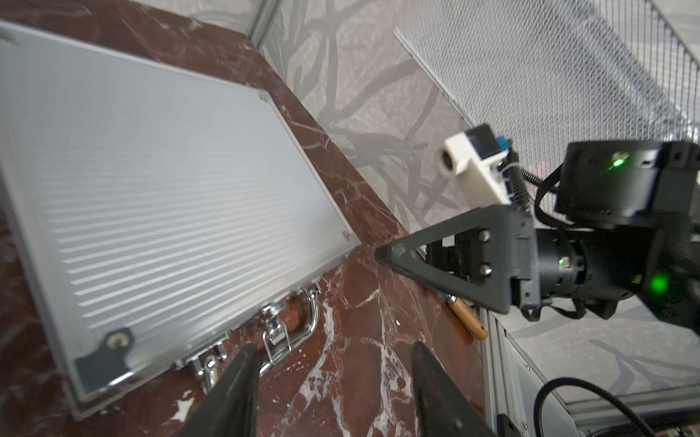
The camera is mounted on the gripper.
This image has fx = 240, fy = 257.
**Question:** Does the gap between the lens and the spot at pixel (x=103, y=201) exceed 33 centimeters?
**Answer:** no

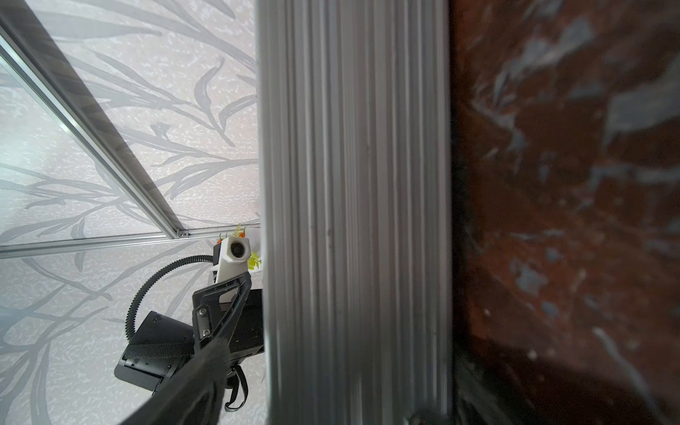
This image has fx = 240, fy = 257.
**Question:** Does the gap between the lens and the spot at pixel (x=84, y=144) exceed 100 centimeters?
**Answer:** no

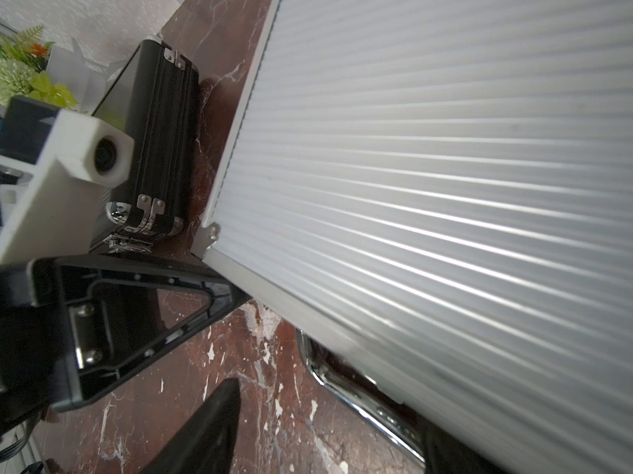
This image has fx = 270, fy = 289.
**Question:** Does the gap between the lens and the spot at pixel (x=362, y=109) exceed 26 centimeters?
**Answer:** no

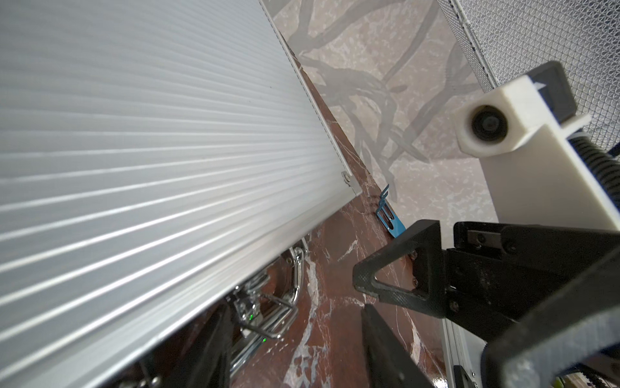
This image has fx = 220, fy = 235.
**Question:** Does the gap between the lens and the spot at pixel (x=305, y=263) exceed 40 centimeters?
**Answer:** no

